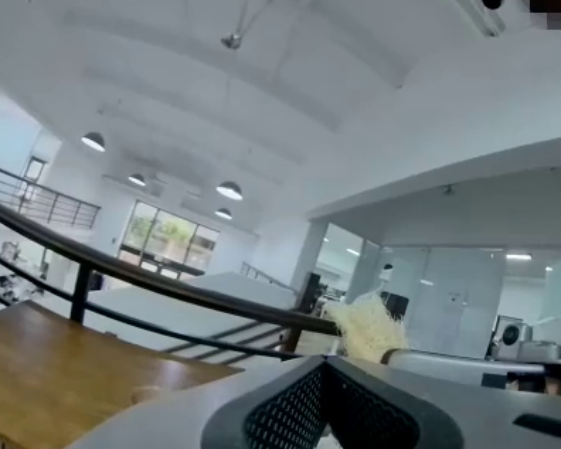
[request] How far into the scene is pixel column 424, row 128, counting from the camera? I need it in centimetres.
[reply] Looks like 146.7 cm.
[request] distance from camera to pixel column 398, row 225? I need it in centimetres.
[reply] 359.2 cm or so.
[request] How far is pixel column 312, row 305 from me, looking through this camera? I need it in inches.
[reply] That's 99.5 in.
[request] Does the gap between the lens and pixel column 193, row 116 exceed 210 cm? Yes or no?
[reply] yes
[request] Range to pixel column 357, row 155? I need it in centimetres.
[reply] I'd estimate 243.6 cm.
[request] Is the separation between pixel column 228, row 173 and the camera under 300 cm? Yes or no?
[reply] no
